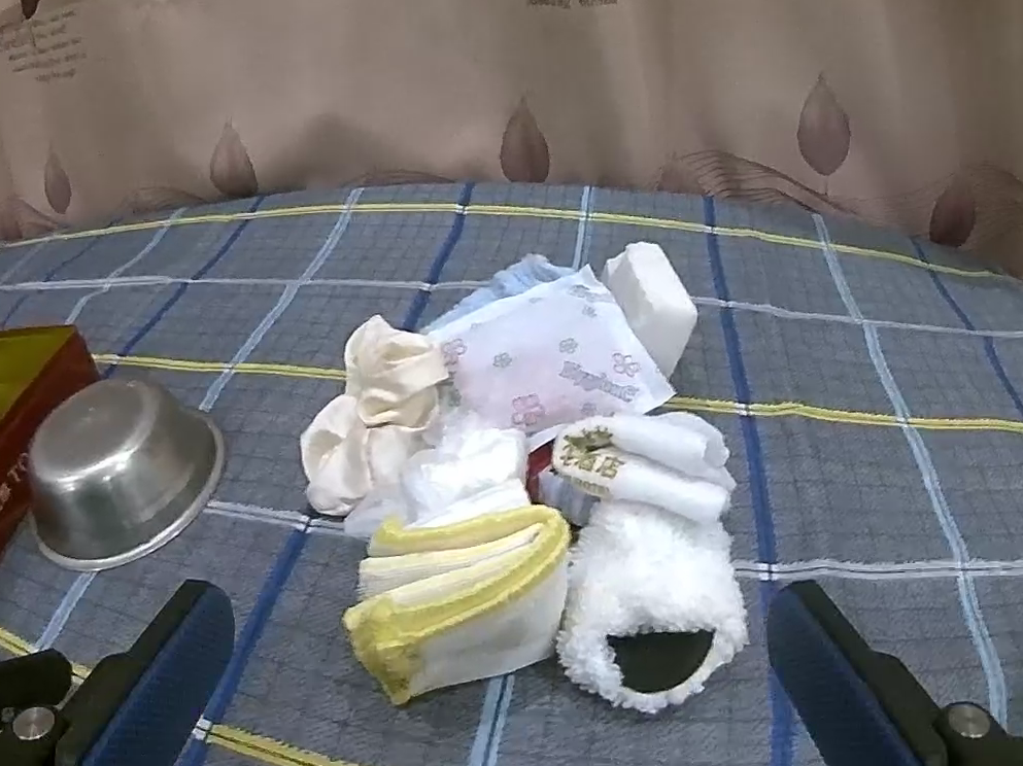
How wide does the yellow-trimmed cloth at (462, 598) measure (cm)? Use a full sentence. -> The true width of the yellow-trimmed cloth at (462, 598) is 7.0 cm.
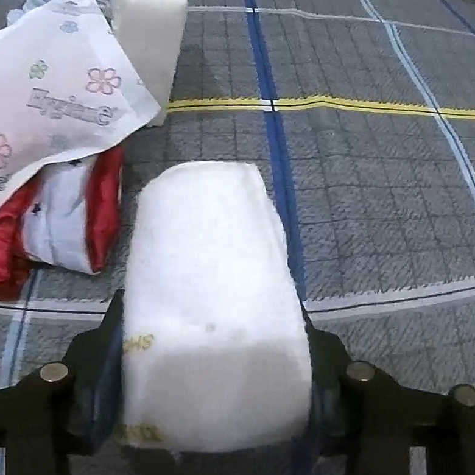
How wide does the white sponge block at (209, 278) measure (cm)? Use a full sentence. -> The true width of the white sponge block at (209, 278) is 4.8 cm.
